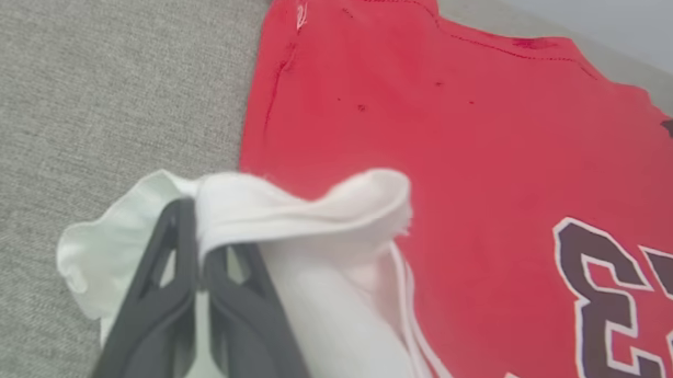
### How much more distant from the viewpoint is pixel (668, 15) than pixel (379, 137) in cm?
40.6 cm.

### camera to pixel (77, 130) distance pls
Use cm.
17.9 cm.

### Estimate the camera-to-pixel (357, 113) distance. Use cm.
25.0 cm.

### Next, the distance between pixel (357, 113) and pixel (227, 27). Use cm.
7.5 cm.

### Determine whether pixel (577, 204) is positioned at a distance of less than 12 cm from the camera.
No.

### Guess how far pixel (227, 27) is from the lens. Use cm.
25.1 cm.

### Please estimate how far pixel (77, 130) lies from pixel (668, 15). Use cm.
67.8 cm.

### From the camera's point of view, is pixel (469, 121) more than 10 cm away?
Yes.

